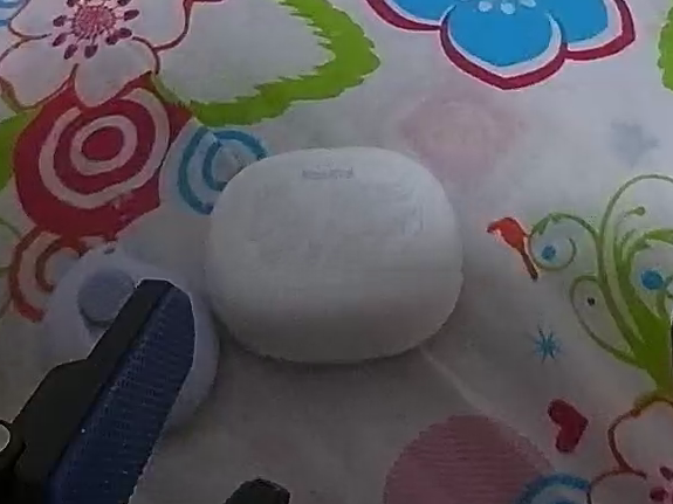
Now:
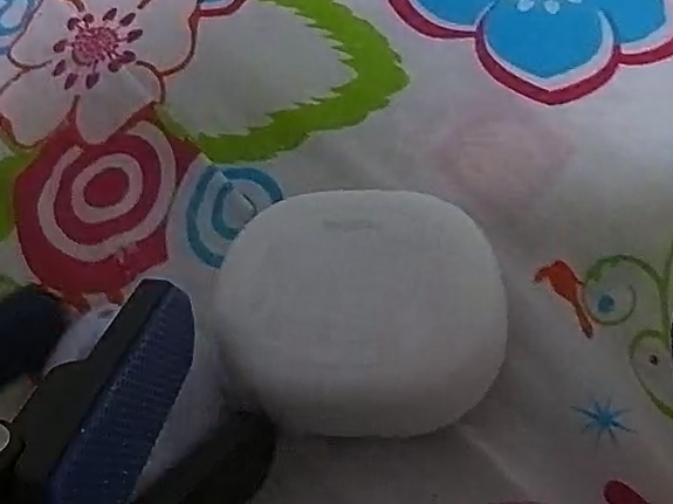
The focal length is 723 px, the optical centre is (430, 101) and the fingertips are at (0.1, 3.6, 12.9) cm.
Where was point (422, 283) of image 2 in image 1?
[391, 229]
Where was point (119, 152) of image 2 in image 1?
[116, 114]
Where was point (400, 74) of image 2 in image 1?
[373, 58]
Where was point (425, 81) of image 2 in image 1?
[394, 65]
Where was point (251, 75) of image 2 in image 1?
[239, 53]
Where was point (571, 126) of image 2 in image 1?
[522, 108]
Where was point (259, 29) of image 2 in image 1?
[247, 14]
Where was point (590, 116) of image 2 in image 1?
[539, 100]
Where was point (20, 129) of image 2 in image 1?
[21, 91]
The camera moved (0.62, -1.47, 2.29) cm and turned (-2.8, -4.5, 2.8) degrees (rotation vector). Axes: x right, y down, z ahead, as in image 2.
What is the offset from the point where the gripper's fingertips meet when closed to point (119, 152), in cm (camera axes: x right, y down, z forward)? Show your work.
In image 1: (116, 114)
Lens distortion: large, but it has little effect on this depth
With the camera's turn undone = (116, 114) rotated by (2.8, 4.5, -2.8) degrees = (182, 92)
Disparity in x = 182 - 119 = 63 px
Pixels from centre = 182 - 430 = -248 px
Depth = (focal length * move right - pixels from centre * move ahead) / disparity = (723 * 0.62 - (-248) * 2.29) / 63 = (448.26 - (-567.92)) / 63 = 1016.18 / 63 = 16.1 cm
Right of the camera ~ -7.5 cm
Down from the camera ~ 1.2 cm
From the fingertips = (right, down, depth) - fingertips = (-7.5, 1.2, 16.1) - (0.1, 3.6, 12.9) = (-7.6, -2.4, 3.2) cm
Would closing now pinch that exact spot? no
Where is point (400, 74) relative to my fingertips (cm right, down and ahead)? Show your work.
In image 1: (373, 58)
Lens distortion: small
With the camera's turn undone = (373, 58) rotated by (2.8, 4.5, -2.8) degrees = (427, 24)
Disparity in y = 24 - 74 = -50 px
Pixels from centre = 24 - 101 = -77 px
Depth = (focal length * move down - pixels from centre * move ahead) / disparity = (723 * (-1.47) - (-77) * 2.29) / (-50) = (-1062.81 - (-176.33)) / (-50) = -886.48 / (-50) = 17.7 cm
Right of the camera = (x - centre x) * depth / focal length = (400 - 430) * 17.7 / 723 = -0.7 cm
Down from the camera = (y - centre y) * depth / focal length = (74 - 101) * 17.7 / 723 = -0.7 cm
From the fingertips = (right, down, depth) - fingertips = (-0.7, -0.7, 17.7) - (0.1, 3.6, 12.9) = (-0.8, -4.3, 4.8) cm
Would closing now pinch that exact spot? no
